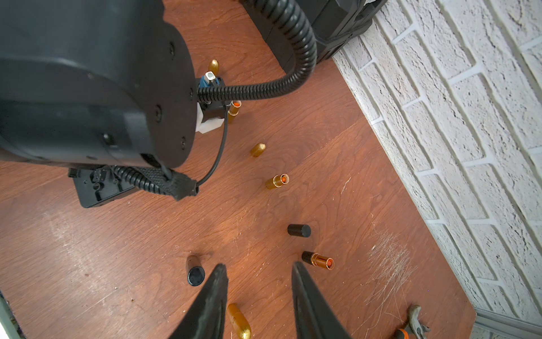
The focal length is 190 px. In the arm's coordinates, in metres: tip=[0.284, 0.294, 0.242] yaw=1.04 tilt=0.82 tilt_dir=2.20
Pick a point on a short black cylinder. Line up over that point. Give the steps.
Short black cylinder: pixel (298, 230)
Going straight down, the gripper lands at: (204, 239)
Gap right in the picture ≈ 0.151 m
Gap up in the picture ≈ 0.014 m
Picture right, in the arm's axes = (cos(yaw), sin(yaw)) = (cos(1.04), sin(1.04)) = (0.506, 0.862)
Picture up, in the arm's axes = (-sin(yaw), cos(yaw)) = (-0.862, 0.506)
Move = gap right × picture right + gap up × picture up = 0.151 × (0.506, 0.862) + 0.014 × (-0.862, 0.506) = (0.064, 0.137) m
Goal = tip + move = (0.284, 0.294) + (0.064, 0.137) = (0.348, 0.431) m
Distance to move = √(0.064² + 0.137²) = 0.151 m
Lined up before the move (within 0.02 m)? 0.151 ≥ 0.02, so no
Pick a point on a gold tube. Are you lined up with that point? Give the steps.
Gold tube: pixel (241, 327)
Going straight down, the gripper lands at: (204, 239)
Gap right in the picture ≈ 0.046 m
Gap up in the picture ≈ -0.094 m
Picture right, in the arm's axes = (cos(yaw), sin(yaw)) = (cos(1.04), sin(1.04)) = (0.506, 0.862)
Picture up, in the arm's axes = (-sin(yaw), cos(yaw)) = (-0.862, 0.506)
Move = gap right × picture right + gap up × picture up = 0.046 × (0.506, 0.862) + (-0.094) × (-0.862, 0.506) = (0.104, -0.008) m
Goal = tip + move = (0.284, 0.294) + (0.104, -0.008) = (0.388, 0.286) m
Distance to move = √(0.104² + (-0.008)²) = 0.104 m
Lined up (within 0.02 m)? 0.104 ≥ 0.02, so no
